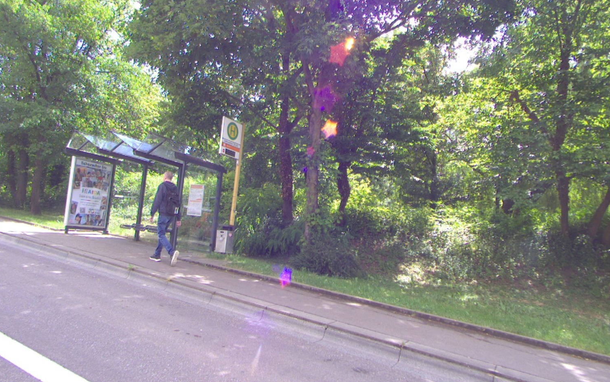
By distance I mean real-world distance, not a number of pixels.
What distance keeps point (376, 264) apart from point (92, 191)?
8.95 metres

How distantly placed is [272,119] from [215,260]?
245 inches

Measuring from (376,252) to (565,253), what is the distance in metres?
5.21

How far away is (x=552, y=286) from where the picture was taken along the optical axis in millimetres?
10037

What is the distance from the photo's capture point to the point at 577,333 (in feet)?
21.8

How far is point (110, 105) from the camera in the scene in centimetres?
1966

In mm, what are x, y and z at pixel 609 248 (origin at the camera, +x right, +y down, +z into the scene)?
(8600, 1580, 11600)

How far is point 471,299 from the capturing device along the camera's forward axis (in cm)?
914

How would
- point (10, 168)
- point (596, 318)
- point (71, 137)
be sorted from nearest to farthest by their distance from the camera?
1. point (596, 318)
2. point (71, 137)
3. point (10, 168)

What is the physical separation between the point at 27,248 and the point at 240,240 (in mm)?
5521

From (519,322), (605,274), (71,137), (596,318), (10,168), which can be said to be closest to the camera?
(519,322)

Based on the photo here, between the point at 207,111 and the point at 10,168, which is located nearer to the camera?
the point at 207,111

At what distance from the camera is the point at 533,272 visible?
10.8m

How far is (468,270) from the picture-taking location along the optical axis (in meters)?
11.1

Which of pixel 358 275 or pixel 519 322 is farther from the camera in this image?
pixel 358 275

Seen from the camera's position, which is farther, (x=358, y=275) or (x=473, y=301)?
(x=358, y=275)

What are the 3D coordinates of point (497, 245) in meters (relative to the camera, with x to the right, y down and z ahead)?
(5.81, 1.58, 12.28)

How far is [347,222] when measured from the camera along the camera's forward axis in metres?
14.7

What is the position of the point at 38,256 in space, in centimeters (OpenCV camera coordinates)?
(-536, 127, 788)

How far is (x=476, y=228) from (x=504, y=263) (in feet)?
6.97

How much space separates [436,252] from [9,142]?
1979 cm

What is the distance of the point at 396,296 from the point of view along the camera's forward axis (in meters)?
7.68

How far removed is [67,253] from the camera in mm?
8223
